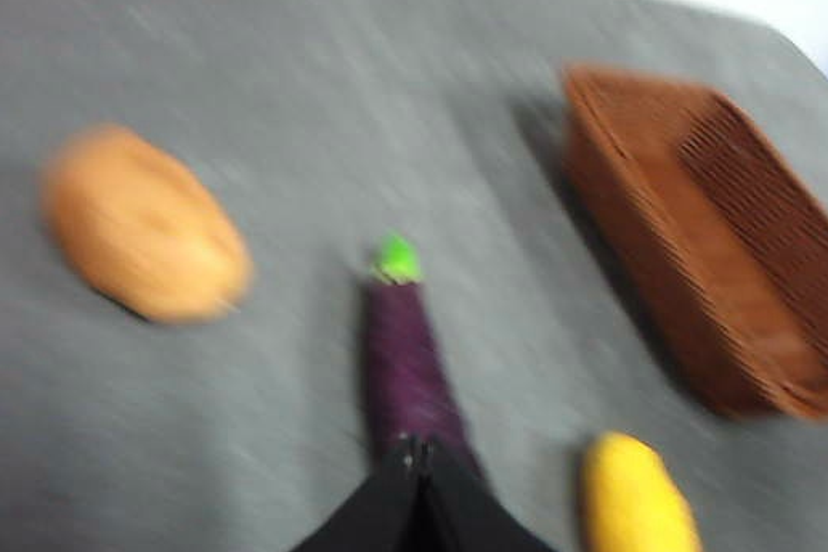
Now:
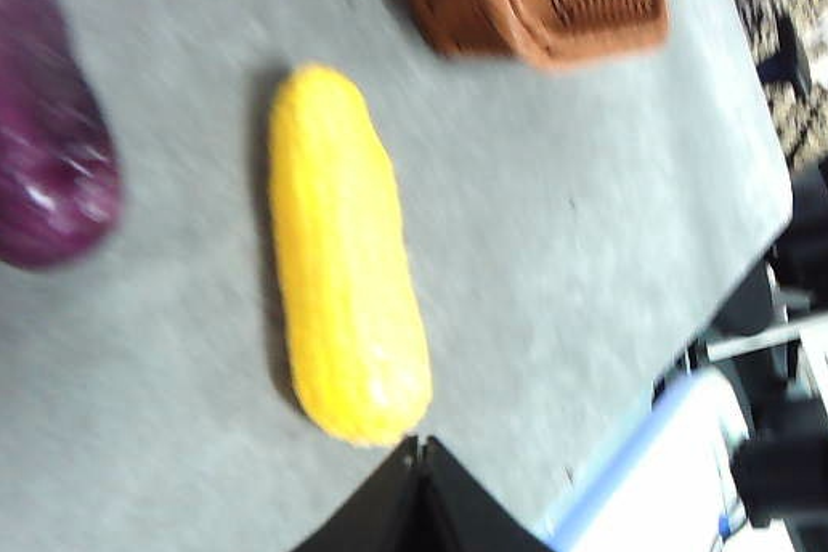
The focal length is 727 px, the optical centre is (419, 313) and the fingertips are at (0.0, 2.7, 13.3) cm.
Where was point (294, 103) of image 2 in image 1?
[603, 461]
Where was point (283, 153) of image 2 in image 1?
[592, 495]
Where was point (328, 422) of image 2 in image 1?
out of view
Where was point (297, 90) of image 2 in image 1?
[605, 452]
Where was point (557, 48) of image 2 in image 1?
[819, 402]
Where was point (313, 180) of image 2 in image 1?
[615, 513]
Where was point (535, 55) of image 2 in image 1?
[802, 410]
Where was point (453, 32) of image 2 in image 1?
[730, 402]
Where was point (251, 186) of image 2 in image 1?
[574, 522]
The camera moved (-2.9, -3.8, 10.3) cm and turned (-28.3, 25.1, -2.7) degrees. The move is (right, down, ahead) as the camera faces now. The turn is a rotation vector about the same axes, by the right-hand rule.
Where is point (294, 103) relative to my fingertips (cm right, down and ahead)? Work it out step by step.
Match in image 1: (603, 461)
Lens distortion: small, but the parallax is too slight for a reliable depth
Depth ≈ 24.9 cm
Right of the camera = (x - centre x) · depth / focal length = (294 - 419) · 24.9 / 727 = -4.3 cm
Down from the camera = (y - centre y) · depth / focal length = (103 - 313) · 24.9 / 727 = -7.2 cm
Offset = (right, down, depth) - fingertips = (-4.3, -7.2, 24.9) - (0.0, 2.7, 13.3) = (-4.3, -9.9, 11.6) cm
Between the fingers? no
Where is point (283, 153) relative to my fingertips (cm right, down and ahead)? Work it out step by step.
Match in image 1: (592, 495)
Lens distortion: small, but the parallax is too slight for a reliable depth
Depth ≈ 24.7 cm
Right of the camera = (x - centre x) · depth / focal length = (283 - 419) · 24.7 / 727 = -4.6 cm
Down from the camera = (y - centre y) · depth / focal length = (153 - 313) · 24.7 / 727 = -5.4 cm
Offset = (right, down, depth) - fingertips = (-4.6, -5.4, 24.7) - (0.0, 2.7, 13.3) = (-4.6, -8.1, 11.4) cm
Between the fingers? no
